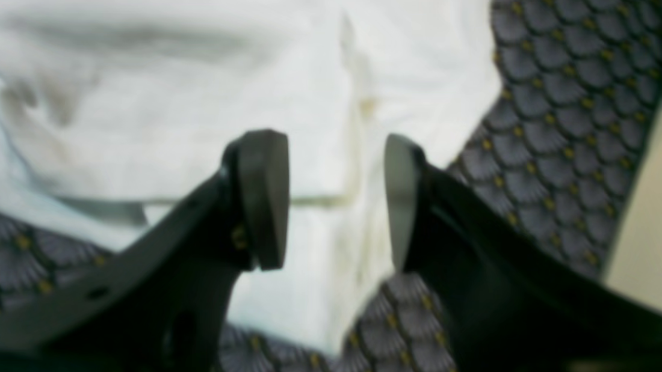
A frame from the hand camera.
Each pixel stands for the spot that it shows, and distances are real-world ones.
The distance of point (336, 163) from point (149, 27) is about 13.0 cm.
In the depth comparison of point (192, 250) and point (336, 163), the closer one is point (192, 250).
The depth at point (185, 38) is 18.6 cm.
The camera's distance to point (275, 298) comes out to 19.9 cm.
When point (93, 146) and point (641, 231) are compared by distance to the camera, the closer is point (93, 146).
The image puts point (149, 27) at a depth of 18.2 cm.
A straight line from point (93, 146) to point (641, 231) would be 39.1 cm long.
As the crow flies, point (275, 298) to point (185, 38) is 15.9 cm.
